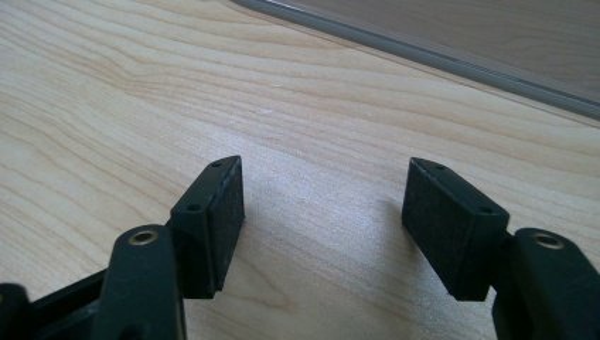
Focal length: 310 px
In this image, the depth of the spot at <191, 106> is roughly 13 centimetres.
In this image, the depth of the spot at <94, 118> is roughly 13 centimetres.
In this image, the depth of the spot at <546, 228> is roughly 11 centimetres.
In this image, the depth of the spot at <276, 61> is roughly 14 centimetres.
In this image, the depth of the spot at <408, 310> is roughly 9 centimetres.
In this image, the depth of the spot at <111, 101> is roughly 13 centimetres.
